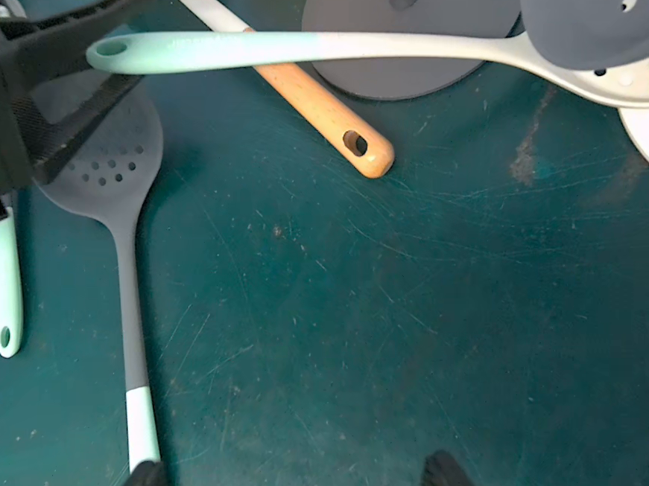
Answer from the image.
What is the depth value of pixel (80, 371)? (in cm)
30.5 cm

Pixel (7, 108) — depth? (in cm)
16.5 cm

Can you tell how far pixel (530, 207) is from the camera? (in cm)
25.6 cm

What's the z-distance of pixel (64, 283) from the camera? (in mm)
331 mm

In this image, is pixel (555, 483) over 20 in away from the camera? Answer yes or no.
no

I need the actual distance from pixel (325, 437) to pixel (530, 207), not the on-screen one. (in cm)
14.5 cm

